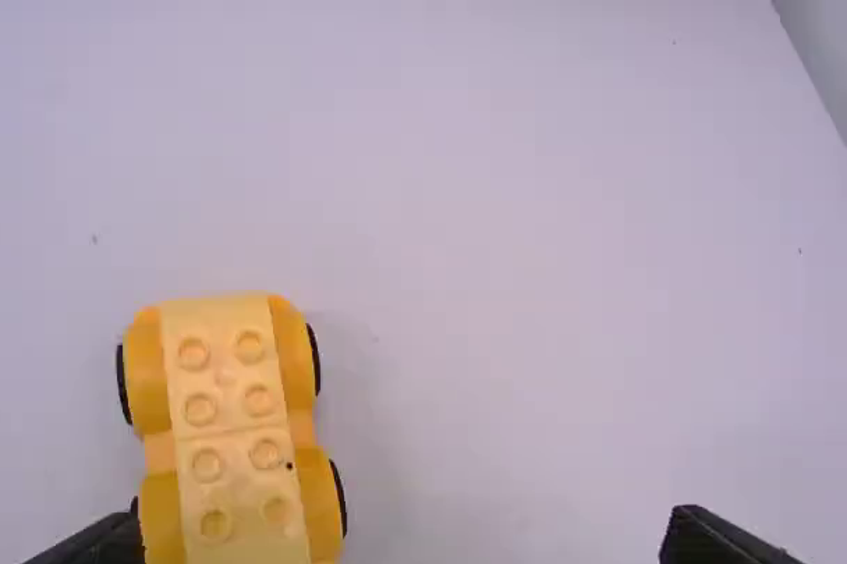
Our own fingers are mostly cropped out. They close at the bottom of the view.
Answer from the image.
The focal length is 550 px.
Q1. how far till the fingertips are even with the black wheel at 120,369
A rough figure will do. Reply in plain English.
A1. Roughly 7 cm.

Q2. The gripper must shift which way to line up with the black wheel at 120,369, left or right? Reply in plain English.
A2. The answer is left.

